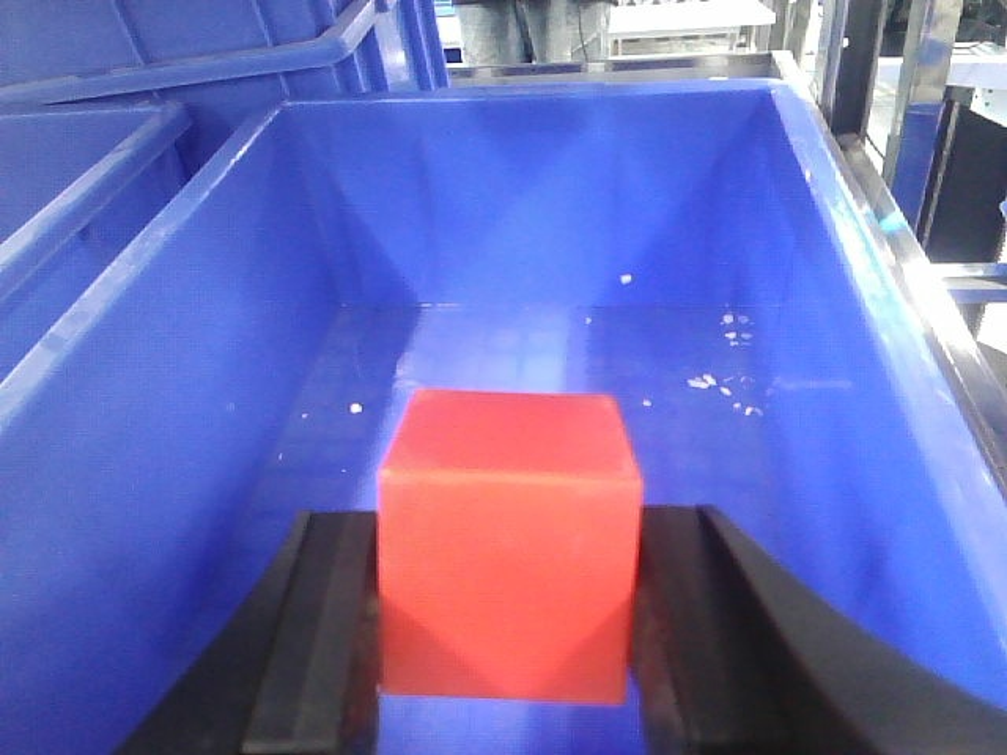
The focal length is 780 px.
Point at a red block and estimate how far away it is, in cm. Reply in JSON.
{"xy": [510, 535], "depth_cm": 10.5}
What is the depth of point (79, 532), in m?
0.321
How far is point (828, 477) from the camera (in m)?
0.346
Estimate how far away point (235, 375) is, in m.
0.450
